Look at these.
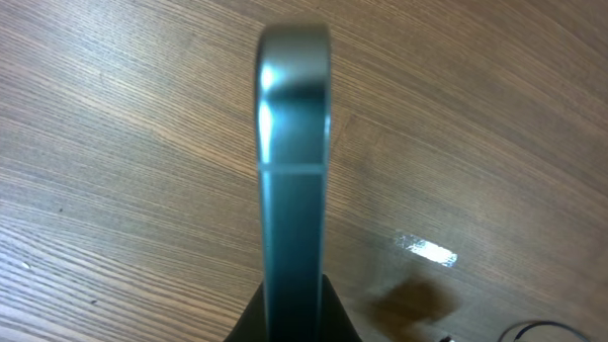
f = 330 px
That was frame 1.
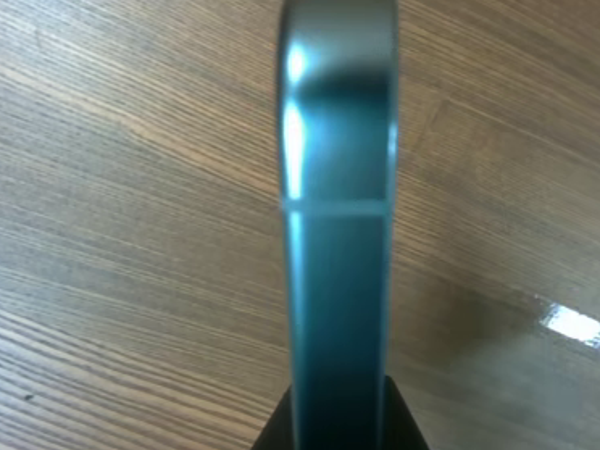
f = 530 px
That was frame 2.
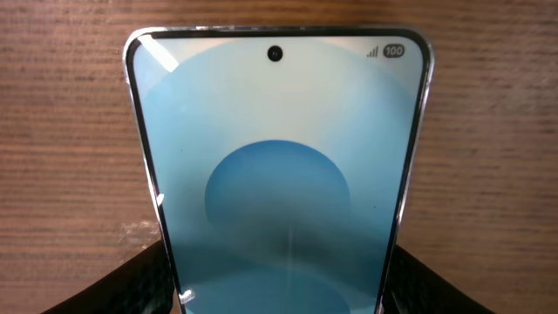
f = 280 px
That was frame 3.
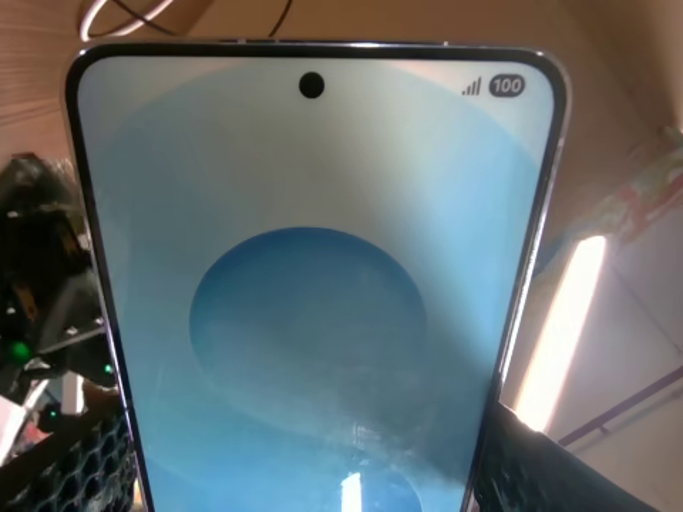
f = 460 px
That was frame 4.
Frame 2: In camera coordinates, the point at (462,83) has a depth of 32 centimeters.
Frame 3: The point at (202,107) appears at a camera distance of 7 centimeters.
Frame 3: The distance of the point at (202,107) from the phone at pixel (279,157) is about 2 centimeters.
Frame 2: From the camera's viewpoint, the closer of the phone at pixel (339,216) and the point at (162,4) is the phone at pixel (339,216).
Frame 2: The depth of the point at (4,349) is 33 centimeters.
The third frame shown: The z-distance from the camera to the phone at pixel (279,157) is 8 centimeters.
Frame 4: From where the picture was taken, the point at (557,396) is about 223 centimeters away.
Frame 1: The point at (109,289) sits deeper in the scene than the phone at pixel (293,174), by 26 centimeters.
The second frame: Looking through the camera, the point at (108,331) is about 33 centimeters away.
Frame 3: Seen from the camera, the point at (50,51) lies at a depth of 7 centimeters.
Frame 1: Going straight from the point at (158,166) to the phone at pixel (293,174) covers 29 centimeters.
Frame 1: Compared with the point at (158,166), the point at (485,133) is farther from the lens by 6 centimeters.
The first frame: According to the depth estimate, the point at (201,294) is 33 centimeters from the camera.
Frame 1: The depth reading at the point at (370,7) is 32 centimeters.
